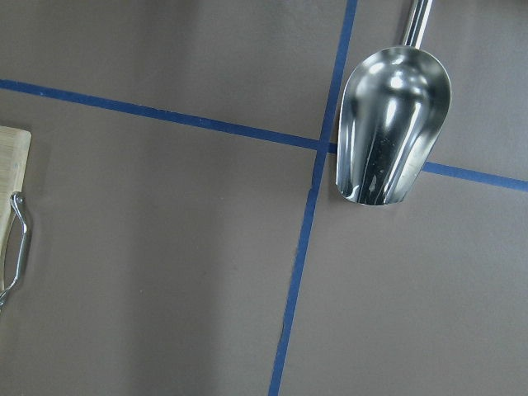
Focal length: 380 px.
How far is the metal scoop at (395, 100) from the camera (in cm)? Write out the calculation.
Physical span: about 18.0 cm
Edges: (354, 201), (423, 35)
Span in the image = sqrt((423 - 354)^2 + (201 - 35)^2) = 180 px
Depth = focal length * physical span / span in the image = 380 * 18.0 / 180 = 38.0 cm
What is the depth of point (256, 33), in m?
0.380
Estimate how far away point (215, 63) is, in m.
0.380
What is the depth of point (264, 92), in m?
0.381
